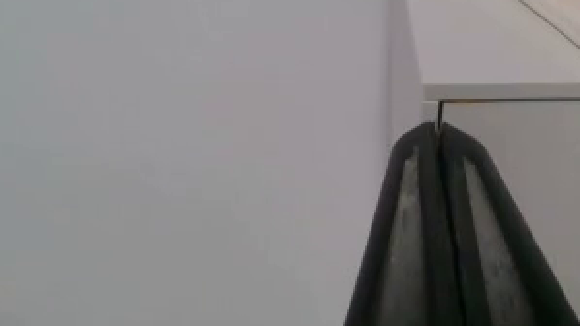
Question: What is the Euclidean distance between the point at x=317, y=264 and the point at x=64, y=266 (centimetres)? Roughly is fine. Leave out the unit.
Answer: 26

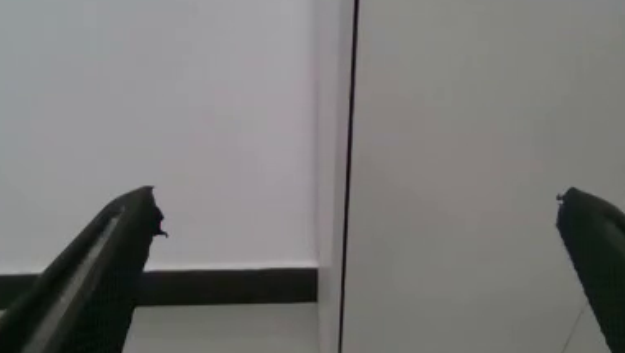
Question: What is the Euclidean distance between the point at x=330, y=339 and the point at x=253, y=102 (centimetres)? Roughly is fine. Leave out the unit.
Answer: 26

